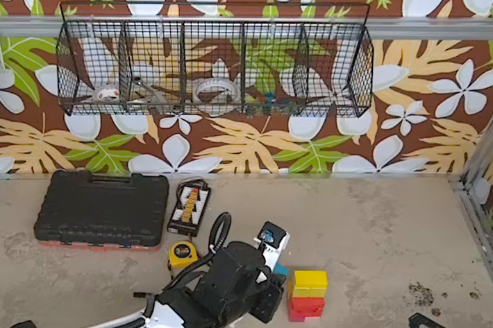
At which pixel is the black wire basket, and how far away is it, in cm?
(165, 57), 100.6 cm
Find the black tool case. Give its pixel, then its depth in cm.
(87, 210), 110.5 cm
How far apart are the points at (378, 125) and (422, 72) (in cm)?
15.2
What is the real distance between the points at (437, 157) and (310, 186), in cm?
31.7
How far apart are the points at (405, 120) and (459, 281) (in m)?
0.37
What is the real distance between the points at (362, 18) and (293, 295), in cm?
52.1
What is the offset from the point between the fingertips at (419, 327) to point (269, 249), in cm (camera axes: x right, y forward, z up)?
-18.8, 7.6, 10.1
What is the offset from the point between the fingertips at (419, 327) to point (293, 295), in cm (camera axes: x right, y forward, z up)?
-11.7, 27.2, 0.7
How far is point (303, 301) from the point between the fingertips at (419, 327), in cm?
29.7
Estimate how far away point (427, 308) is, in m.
1.01
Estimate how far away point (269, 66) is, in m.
1.02
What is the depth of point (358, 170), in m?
1.27
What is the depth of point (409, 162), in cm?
124.3
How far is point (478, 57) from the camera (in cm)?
102.1
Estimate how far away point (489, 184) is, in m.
1.21
